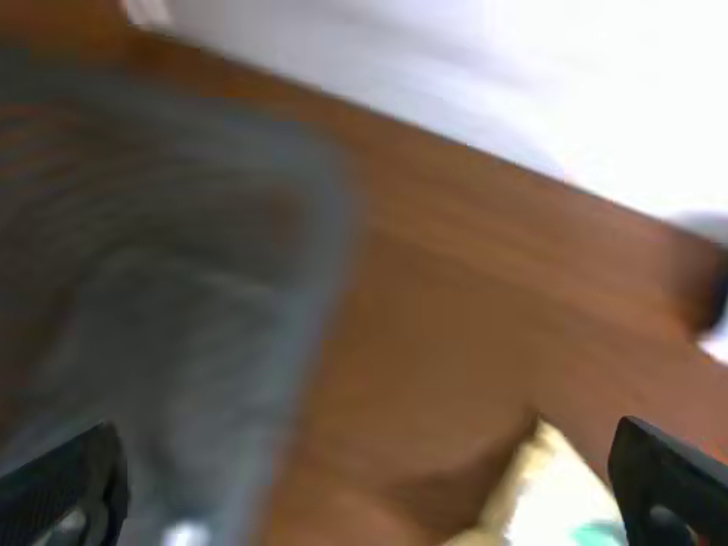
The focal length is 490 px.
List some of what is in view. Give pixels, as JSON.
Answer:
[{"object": "grey mesh basket", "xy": [114, 273]}]

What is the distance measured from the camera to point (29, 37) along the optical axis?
60.6 cm

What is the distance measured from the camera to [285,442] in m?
0.491

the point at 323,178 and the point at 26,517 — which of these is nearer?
the point at 26,517

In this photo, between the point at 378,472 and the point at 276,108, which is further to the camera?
the point at 276,108

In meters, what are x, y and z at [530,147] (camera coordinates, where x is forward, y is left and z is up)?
(0.581, -0.198, 0.149)

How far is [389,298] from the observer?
54.1cm

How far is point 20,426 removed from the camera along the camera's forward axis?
0.460m

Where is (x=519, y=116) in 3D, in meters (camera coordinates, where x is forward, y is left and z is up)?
(0.540, -0.172, 0.173)

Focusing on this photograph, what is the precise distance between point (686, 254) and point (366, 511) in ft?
1.508

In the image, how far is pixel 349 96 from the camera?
1.997 feet

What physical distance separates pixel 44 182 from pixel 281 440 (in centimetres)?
39.9

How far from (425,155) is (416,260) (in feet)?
0.446

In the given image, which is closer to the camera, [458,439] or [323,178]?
[458,439]

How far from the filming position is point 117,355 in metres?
0.483

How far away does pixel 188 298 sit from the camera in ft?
1.654

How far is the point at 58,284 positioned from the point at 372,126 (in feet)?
1.288

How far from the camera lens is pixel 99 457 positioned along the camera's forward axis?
8.7 centimetres
